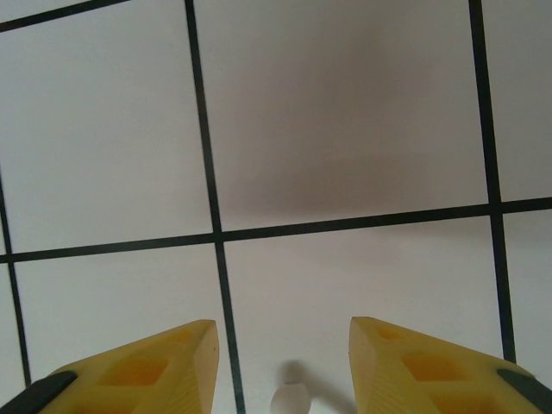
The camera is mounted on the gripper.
(1) pointing line of jaws within 2 cm of the tiny white rounded earbud at column 290, row 399
Solution: No
(2) Teleop check — nudging the hand 3 cm forward, would it still be short of the tiny white rounded earbud at column 290, row 399?
Solution: No
